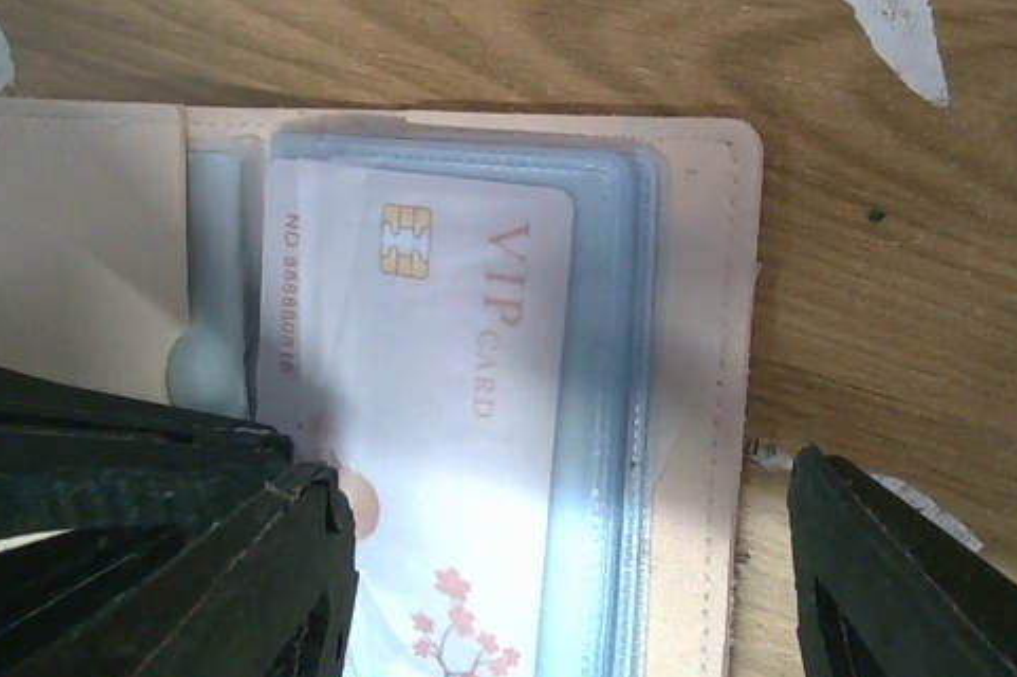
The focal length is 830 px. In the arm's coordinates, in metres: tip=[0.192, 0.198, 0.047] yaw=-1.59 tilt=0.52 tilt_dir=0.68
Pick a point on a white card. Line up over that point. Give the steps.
White card: at (417, 290)
Spot straight below the gripper: (644, 425)
Error right in the picture ≈ -0.036 m
Error up in the picture ≈ 0.020 m
Picture right, in the arm's axes = (cos(yaw), sin(yaw)) = (cos(-1.59), sin(-1.59)) = (-0.019, -1.000)
Picture up, in the arm's axes = (-sin(yaw), cos(yaw)) = (1.000, -0.019)
Move = error right * picture right + error up * picture up = -0.036 * (-0.019, -1.000) + 0.020 * (1.000, -0.019) = (0.021, 0.036) m
New position = tip + move = (0.192, 0.198) + (0.021, 0.036) = (0.213, 0.234) m
Length of the move = sqrt(0.021^2 + 0.036^2) = 0.042 m
Lined up to begin with (within 0.02 m)? 0.042 >= 0.02, so no
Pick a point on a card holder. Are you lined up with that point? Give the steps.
Card holder: at (79, 208)
Spot straight below the gripper: (644, 425)
Error right in the picture ≈ -0.114 m
Error up in the picture ≈ 0.033 m
Picture right, in the arm's axes = (cos(yaw), sin(yaw)) = (cos(-1.59), sin(-1.59)) = (-0.019, -1.000)
Picture up, in the arm's axes = (-sin(yaw), cos(yaw)) = (1.000, -0.019)
Move = error right * picture right + error up * picture up = -0.114 * (-0.019, -1.000) + 0.033 * (1.000, -0.019) = (0.035, 0.113) m
New position = tip + move = (0.192, 0.198) + (0.035, 0.113) = (0.227, 0.311) m
Length of the move = sqrt(0.035^2 + 0.113^2) = 0.118 m
Lined up (within 0.02 m)? 0.118 >= 0.02, so no
